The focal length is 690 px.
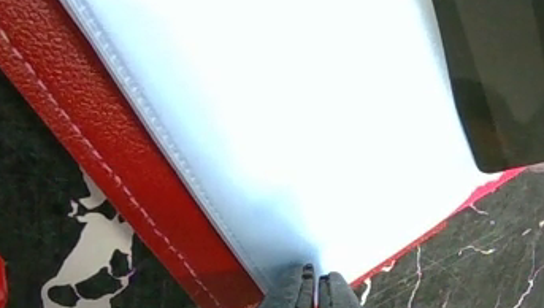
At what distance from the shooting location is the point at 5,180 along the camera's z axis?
4.52 inches

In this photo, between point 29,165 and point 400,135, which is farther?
point 400,135

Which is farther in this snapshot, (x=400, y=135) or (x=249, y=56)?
(x=400, y=135)

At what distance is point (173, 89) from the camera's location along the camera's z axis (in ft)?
0.374

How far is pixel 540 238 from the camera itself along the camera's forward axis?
188mm

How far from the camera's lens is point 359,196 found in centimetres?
14.3

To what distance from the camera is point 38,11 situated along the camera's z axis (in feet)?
0.327

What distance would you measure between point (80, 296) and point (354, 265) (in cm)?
5.9

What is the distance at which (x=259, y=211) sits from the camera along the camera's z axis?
13.4 cm

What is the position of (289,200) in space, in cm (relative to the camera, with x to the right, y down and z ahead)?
(0.4, 0.9, 13.6)

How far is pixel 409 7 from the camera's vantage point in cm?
12.7

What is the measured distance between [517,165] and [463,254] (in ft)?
0.116

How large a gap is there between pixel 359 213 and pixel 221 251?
0.031 m

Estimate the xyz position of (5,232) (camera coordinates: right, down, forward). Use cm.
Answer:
(-4.5, 1.4, 11.9)

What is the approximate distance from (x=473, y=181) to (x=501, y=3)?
0.046 m

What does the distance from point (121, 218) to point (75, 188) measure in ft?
0.036

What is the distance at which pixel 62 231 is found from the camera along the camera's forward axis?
0.406 feet

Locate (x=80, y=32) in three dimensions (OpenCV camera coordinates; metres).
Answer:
(-0.028, -0.017, 0.103)

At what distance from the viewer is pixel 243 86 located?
120mm

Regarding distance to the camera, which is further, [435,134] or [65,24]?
[435,134]
